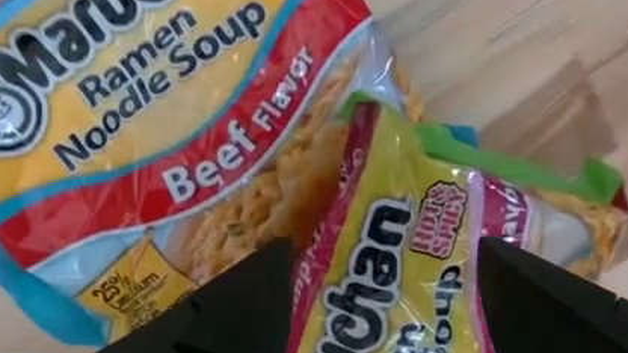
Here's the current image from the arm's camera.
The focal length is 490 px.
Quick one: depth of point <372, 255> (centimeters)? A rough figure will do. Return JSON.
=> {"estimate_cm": 13}
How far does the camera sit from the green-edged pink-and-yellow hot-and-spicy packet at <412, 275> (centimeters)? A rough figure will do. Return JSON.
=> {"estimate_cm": 13}
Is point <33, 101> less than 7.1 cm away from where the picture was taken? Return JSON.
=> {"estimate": false}
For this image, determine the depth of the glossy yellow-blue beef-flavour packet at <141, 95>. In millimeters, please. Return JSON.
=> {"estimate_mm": 129}
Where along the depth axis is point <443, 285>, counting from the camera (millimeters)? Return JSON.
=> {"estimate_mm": 129}
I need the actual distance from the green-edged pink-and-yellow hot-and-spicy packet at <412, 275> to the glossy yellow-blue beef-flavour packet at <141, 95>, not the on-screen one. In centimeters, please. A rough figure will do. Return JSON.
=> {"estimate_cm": 8}
